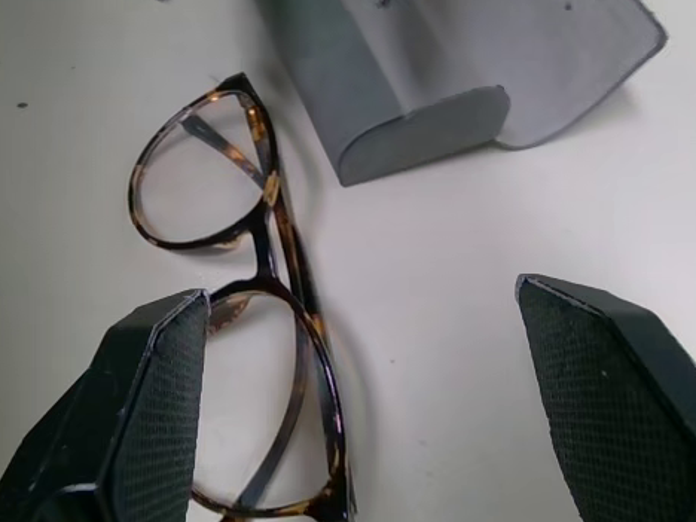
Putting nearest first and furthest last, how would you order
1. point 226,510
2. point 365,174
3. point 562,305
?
point 562,305
point 226,510
point 365,174

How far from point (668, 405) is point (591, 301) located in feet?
0.068

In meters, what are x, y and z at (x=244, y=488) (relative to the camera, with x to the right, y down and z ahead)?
(-0.024, 0.054, 0.136)

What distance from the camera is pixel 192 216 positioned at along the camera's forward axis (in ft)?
0.555

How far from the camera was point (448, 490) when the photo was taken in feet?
0.466

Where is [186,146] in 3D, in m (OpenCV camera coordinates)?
(-0.050, -0.036, 0.180)

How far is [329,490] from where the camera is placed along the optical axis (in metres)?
0.138

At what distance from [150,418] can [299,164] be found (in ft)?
0.418

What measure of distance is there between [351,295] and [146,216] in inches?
2.49

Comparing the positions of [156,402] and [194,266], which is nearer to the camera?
[156,402]

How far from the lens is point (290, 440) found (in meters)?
0.143

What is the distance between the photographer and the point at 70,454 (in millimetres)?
59

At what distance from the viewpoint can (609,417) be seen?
0.076 m

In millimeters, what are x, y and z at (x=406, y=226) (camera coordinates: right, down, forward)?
(18, -10, 182)

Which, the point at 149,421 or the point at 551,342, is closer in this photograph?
the point at 149,421

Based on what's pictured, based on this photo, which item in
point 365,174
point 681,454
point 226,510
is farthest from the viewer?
point 365,174

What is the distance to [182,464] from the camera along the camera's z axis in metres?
0.080

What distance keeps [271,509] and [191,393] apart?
2.34 inches

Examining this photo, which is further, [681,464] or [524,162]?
[524,162]

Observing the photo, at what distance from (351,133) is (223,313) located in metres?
0.062

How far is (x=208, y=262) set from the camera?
0.534 feet

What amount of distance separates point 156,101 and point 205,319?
113mm

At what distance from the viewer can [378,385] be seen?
0.154 metres
